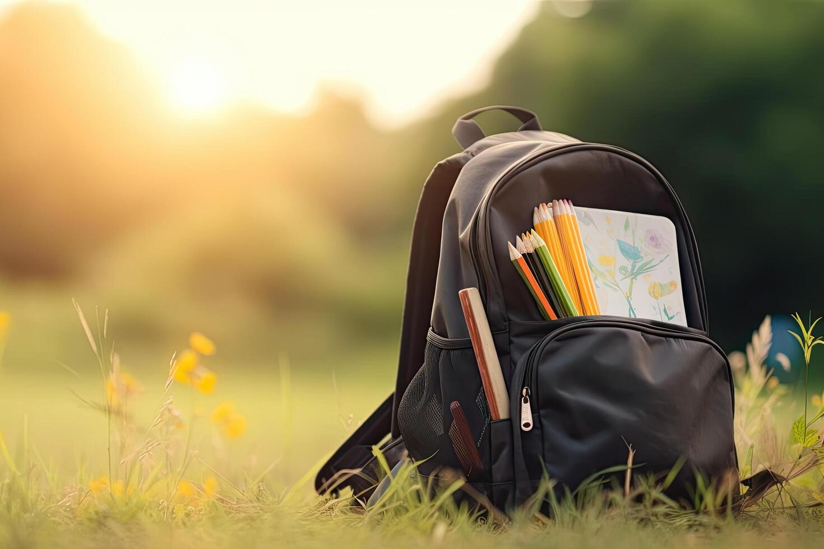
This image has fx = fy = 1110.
Give me the depth of the surface at (419, 288).
A. 72.2 in
B. 51.0 in
B
Camera distance of the orange pencil at (583, 257)?
A. 80.7 in
B. 43.9 in
B
How far into the scene is the notebook with floral drawing at (634, 264), counting from the camera?
A. 26.0 in
B. 14.6 in
C. 46.4 in
D. 82.8 in
C
What's the depth of the yellow pencil at (573, 254) in this frame?
A. 43.9 in
B. 22.8 in
A
I'm wondering how far the yellow pencil at (573, 254) is from the surface at (473, 456).
A. 8.9 in
B. 12.8 in
C. 4.2 in
D. 6.1 in
A
Would you say the backpack at (536, 353) lies more than 90 in from where the camera is?
A. No
B. Yes
A
Checking: how far is the surface at (473, 456) from my camera right now?
A. 88.2 in
B. 42.5 in
B
What is the depth value of the surface at (644, 353)?
A. 42.6 in
B. 88.5 in
A
